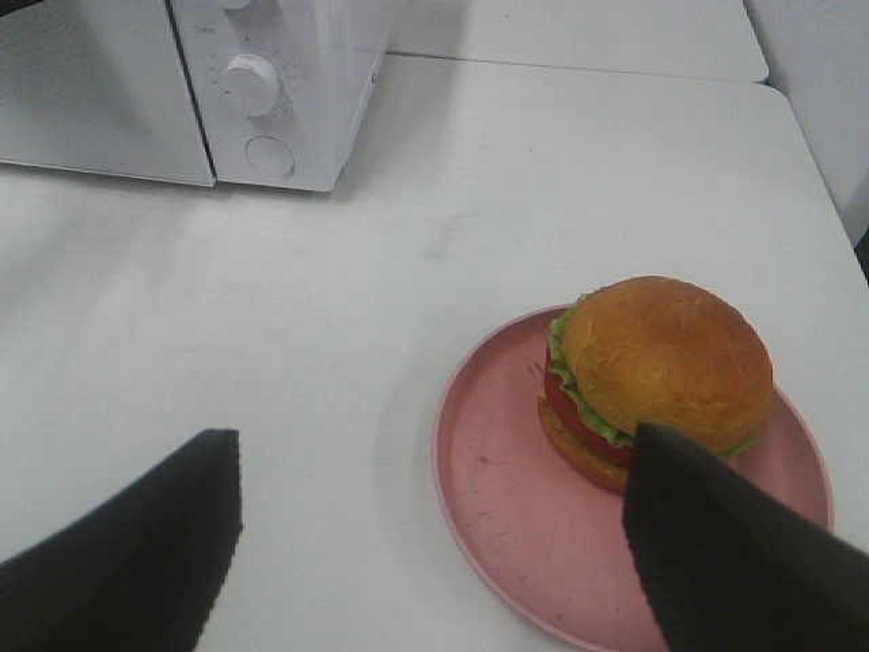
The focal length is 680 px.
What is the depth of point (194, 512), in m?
0.097
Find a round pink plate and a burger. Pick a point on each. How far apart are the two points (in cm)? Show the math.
Round pink plate: pixel (516, 530), depth ~ 36.7 cm
Burger: pixel (661, 367), depth ~ 32.3 cm
Offset in the image plane ~ 11.2 cm
Depth offset = 36.7 - 32.3 = 4.4 cm
Distance = sqrt(offset in the image plane**2 + depth offset**2) = sqrt(11.2**2 + 4.4**2) = 12.0 cm
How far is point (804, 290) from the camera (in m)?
0.495
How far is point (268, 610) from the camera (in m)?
0.341
